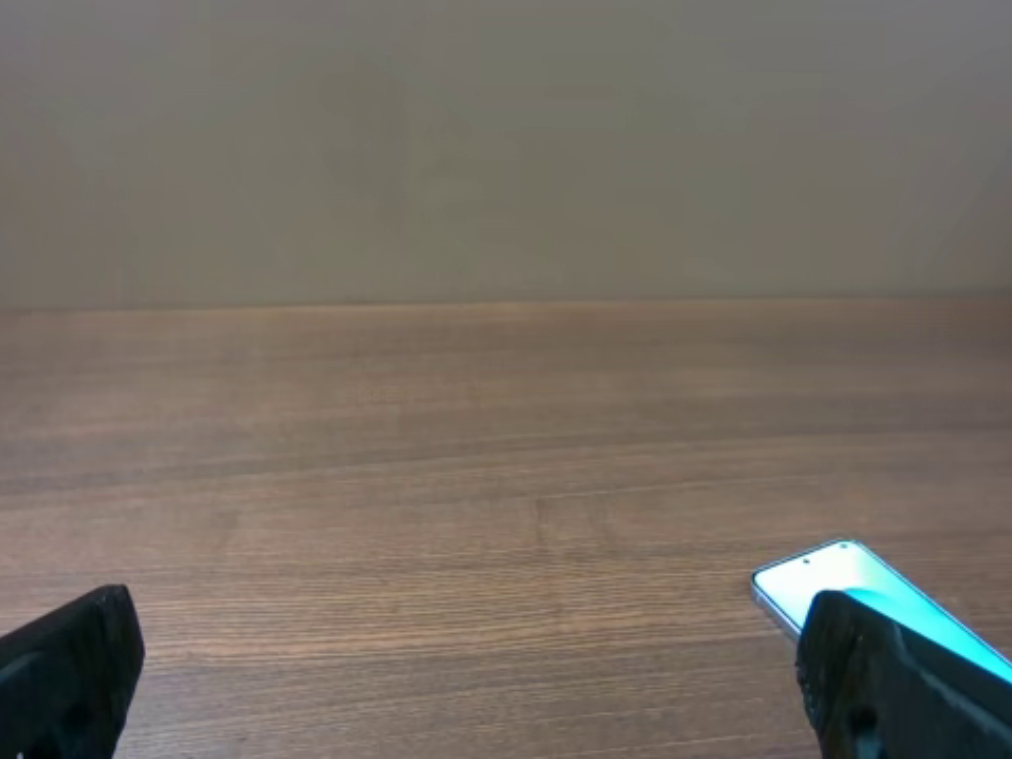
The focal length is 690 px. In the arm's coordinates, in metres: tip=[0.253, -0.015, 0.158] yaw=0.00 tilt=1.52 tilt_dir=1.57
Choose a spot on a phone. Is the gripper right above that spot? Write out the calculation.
Phone: at (840, 566)
Going straight down, the gripper lands: below the image
Gap right in the image ≈ 0.180 m
Gap up in the image ≈ 0.179 m
Image right, in the arm's axes = (cos(yaw), sin(yaw)) = (cos(0.00), sin(0.00)) = (1.000, 0.000)
Image up, in the arm's axes = (-sin(yaw), cos(yaw)) = (0.000, 1.000)
Move = gap right × image right + gap up × image up = 0.180 × (1.000, 0.000) + 0.179 × (0.000, 1.000) = (0.180, 0.179) m
New position = tip + move = (0.253, -0.015) + (0.180, 0.179) = (0.433, 0.164) m
Length of the move = √(0.180² + 0.179²) = 0.254 m
Lined up (within 0.02 m)? 0.254 ≥ 0.02, so no
